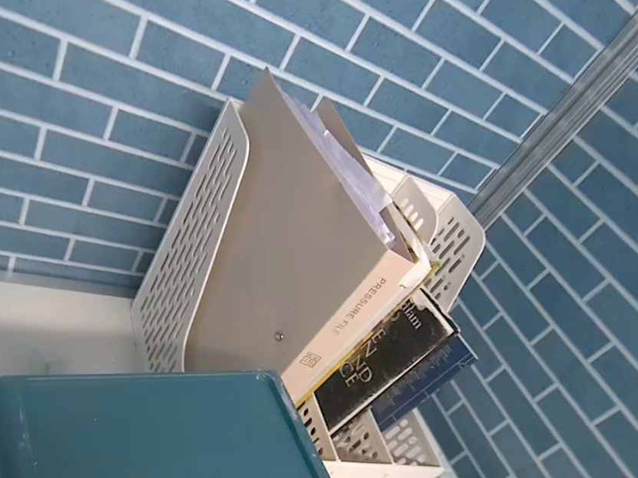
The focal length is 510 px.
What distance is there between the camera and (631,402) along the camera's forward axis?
708mm

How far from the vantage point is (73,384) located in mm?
237

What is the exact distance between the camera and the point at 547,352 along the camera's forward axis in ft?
2.575

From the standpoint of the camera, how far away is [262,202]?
452 millimetres

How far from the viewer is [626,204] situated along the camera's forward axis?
76.2cm

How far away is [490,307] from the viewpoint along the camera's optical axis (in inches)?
33.65

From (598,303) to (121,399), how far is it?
682 millimetres

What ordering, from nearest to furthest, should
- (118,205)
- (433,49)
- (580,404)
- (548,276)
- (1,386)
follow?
(1,386) → (118,205) → (433,49) → (580,404) → (548,276)

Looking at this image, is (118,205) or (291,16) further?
(118,205)

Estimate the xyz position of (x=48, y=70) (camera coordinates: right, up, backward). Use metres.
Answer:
(-0.257, 0.149, -0.475)

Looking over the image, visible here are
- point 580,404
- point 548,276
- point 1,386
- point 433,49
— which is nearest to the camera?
point 1,386

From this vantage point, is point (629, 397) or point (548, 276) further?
point (548, 276)

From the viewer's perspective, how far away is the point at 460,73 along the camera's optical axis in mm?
713

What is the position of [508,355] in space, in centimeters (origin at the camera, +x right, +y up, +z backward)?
(26.9, -16.9, -82.0)

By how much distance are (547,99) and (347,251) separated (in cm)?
54.2

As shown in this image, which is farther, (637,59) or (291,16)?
(637,59)

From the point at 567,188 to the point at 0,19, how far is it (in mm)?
720

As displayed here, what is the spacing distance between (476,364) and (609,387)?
174mm

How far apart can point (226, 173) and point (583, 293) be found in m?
0.530

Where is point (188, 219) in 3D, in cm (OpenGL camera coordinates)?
(-14.0, 1.7, -53.3)

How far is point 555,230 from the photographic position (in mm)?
812

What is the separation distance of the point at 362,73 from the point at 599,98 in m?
0.344

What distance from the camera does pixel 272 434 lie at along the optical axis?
0.298m
